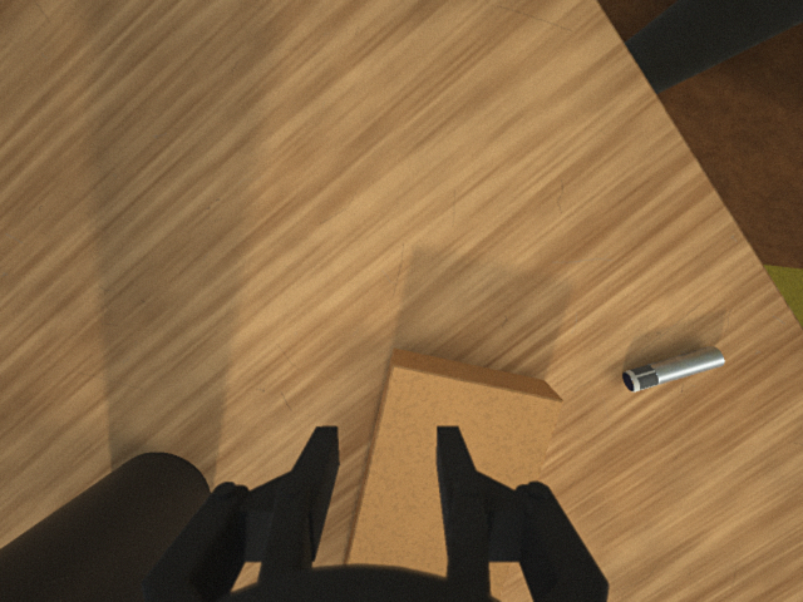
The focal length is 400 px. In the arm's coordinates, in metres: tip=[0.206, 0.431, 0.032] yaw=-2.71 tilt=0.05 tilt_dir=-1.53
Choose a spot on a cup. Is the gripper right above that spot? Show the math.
Cup: at (104, 534)
Going straight down, the gripper lands at: (390, 378)
Gap right in the image ≈ -0.106 m
Gap up in the image ≈ -0.047 m
Image right, in the arm's axes = (cos(yaw), sin(yaw)) = (cos(-2.71), sin(-2.71)) = (-0.908, -0.418)
Image up, in the arm's axes = (-sin(yaw), cos(yaw)) = (0.418, -0.908)
Move = gap right × image right + gap up × image up = -0.106 × (-0.908, -0.418) + (-0.047) × (0.418, -0.908) = (0.077, 0.087) m
Goal = tip + move = (0.206, 0.431) + (0.077, 0.087) = (0.283, 0.518) m
Distance to move = √(0.077² + 0.087²) = 0.116 m
Lined up (within 0.02 m)? 0.116 ≥ 0.02, so no
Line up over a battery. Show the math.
Battery: at (673, 369)
Going straight down, the gripper lands at: (390, 378)
Gap right in the image ≈ 0.135 m
Gap up in the image ≈ -0.004 m
Image right, in the arm's axes = (cos(yaw), sin(yaw)) = (cos(-2.71), sin(-2.71)) = (-0.908, -0.418)
Image up, in the arm's axes = (-sin(yaw), cos(yaw)) = (0.418, -0.908)
Move = gap right × image right + gap up × image up = 0.135 × (-0.908, -0.418) + (-0.004) × (0.418, -0.908) = (-0.124, -0.053) m
Goal = tip + move = (0.206, 0.431) + (-0.124, -0.053) = (0.082, 0.378) m
Distance to move = √((-0.124)² + (-0.053)²) = 0.135 m
Lined up to begin with (within 0.02 m)? 0.135 ≥ 0.02, so no
